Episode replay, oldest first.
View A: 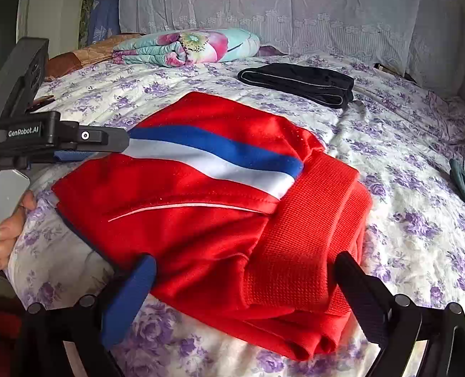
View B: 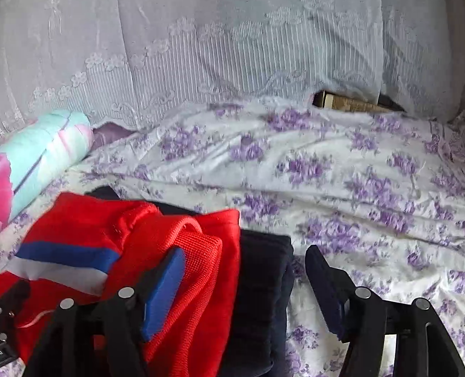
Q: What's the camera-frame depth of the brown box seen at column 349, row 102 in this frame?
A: Roughly 30.1 cm
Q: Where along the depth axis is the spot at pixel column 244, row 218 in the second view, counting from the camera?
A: Roughly 23.7 cm
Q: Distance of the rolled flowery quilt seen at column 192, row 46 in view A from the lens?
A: Roughly 51.6 cm
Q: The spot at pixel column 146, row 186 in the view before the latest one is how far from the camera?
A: Roughly 13.5 cm
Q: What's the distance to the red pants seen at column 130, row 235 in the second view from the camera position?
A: Roughly 12.7 cm
